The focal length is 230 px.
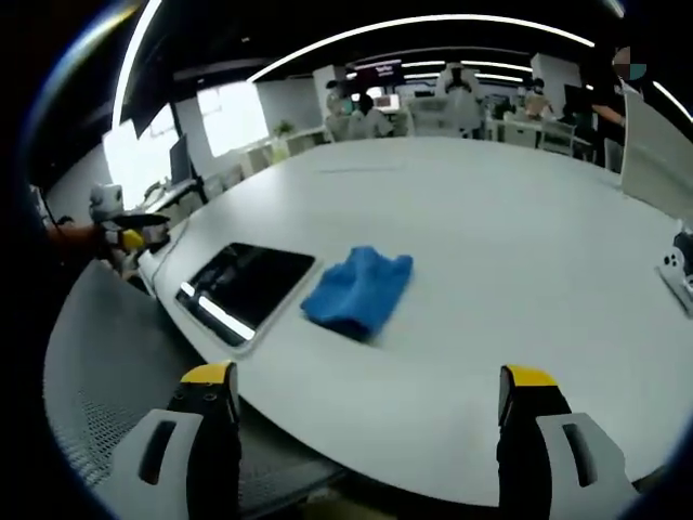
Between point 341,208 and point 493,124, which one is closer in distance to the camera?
point 341,208

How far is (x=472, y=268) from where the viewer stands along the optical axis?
0.774ft

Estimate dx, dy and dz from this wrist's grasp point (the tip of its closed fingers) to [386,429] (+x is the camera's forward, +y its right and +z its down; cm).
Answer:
(0.1, 0.9, 6.1)

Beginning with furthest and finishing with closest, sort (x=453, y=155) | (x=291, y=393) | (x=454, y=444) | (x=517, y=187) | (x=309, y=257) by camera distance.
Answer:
(x=453, y=155)
(x=517, y=187)
(x=309, y=257)
(x=291, y=393)
(x=454, y=444)

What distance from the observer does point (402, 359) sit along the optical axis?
172mm

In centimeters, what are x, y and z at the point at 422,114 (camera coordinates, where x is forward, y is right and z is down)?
(171.2, 60.8, -138.6)

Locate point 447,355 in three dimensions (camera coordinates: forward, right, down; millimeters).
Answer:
(165, 74, 75)

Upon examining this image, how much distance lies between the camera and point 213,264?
34.6cm

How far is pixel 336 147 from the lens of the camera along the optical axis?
3.461 feet

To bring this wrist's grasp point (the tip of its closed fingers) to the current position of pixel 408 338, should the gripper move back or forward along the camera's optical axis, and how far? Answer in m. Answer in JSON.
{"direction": "forward", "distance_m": 0.059}

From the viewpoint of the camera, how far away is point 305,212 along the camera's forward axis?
17.17 inches

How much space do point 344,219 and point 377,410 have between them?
30.1cm

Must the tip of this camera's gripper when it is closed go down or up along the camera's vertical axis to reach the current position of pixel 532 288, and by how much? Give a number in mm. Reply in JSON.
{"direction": "up", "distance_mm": 29}

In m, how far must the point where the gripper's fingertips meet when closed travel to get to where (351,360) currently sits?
0.060

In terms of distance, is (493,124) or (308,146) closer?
(493,124)

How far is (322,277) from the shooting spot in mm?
254

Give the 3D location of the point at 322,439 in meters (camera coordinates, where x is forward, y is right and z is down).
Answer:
(0.129, -0.025, 0.127)

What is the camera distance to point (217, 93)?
346.3 cm

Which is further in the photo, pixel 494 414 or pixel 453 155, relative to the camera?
pixel 453 155

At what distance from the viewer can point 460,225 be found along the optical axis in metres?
0.306

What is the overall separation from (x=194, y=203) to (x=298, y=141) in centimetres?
369.0

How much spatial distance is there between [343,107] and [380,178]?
14.904 ft

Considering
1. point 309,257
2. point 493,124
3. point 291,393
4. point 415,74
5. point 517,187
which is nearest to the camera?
point 291,393

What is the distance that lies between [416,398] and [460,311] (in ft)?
0.303

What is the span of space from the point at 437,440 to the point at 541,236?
302mm

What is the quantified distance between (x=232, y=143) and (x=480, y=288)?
582.0 centimetres

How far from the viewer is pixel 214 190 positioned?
4.112 meters
